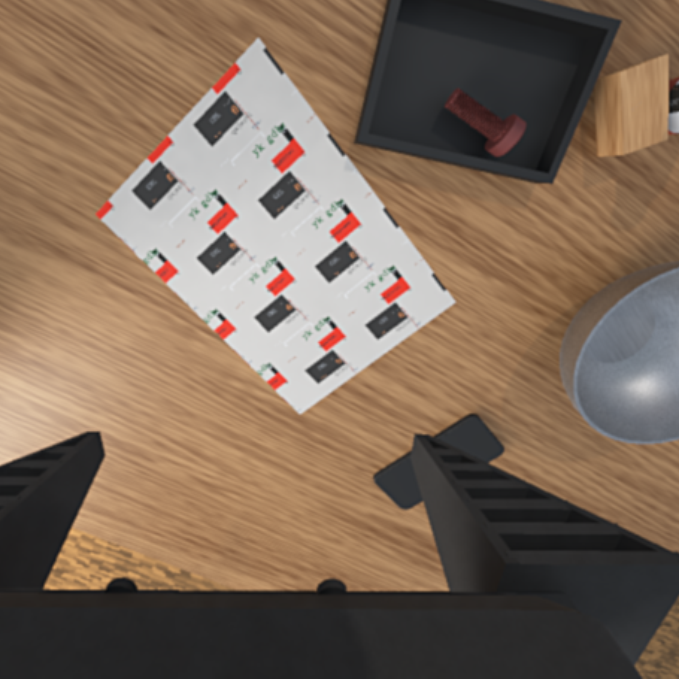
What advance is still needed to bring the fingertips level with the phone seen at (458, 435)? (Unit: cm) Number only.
25.3
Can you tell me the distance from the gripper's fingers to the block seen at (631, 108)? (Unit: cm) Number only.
38.7
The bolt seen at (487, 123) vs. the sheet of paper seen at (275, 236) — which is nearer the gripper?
sheet of paper
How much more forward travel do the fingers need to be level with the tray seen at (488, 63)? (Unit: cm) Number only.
26.7
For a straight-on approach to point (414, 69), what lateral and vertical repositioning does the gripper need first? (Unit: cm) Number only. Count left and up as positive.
(-11.1, 15.4)
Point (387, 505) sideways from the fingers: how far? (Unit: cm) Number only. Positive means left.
-13.4
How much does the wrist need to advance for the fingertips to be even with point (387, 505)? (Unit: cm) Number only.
25.9
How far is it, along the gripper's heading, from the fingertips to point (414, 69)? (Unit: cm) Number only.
26.7
